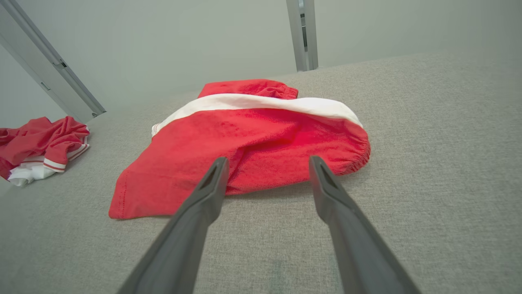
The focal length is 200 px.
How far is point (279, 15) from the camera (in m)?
0.619
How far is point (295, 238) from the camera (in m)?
0.175
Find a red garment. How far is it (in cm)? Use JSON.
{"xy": [267, 88], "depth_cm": 27.2}
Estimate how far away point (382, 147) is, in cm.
21.7
